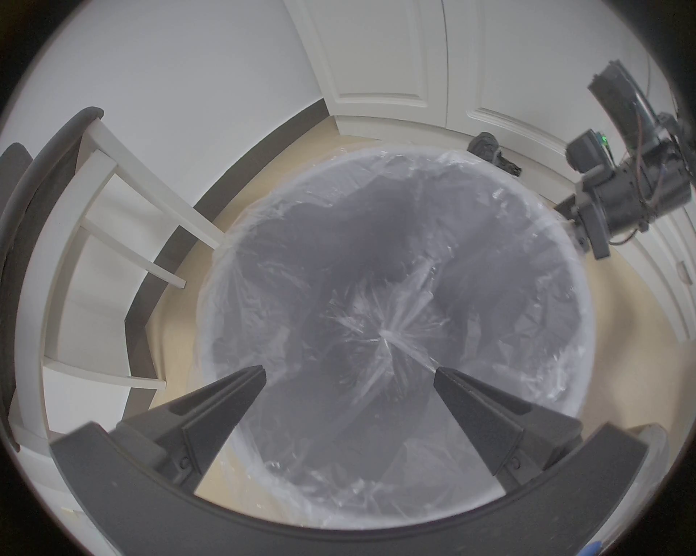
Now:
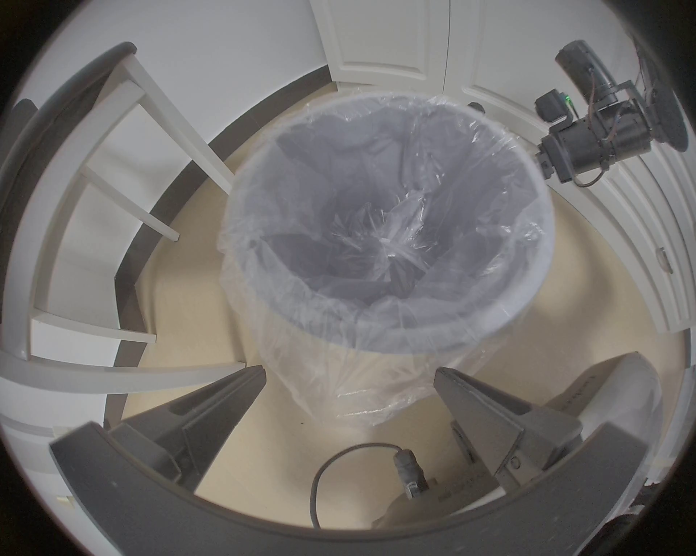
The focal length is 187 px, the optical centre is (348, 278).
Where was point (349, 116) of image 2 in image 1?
[334, 189]
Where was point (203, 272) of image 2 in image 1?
hidden
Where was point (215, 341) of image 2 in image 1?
hidden
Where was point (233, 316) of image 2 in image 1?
hidden
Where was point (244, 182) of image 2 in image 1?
[210, 305]
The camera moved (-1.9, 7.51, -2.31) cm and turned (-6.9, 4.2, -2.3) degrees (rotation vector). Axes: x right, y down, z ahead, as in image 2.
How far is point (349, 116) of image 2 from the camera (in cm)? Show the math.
Match in image 1: (334, 189)
Lens distortion: too large to triangulate
Depth by eye: about 15.0 cm
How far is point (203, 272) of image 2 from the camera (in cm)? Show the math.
Match in image 1: hidden, so can't triangulate
Depth by eye: about 40.9 cm
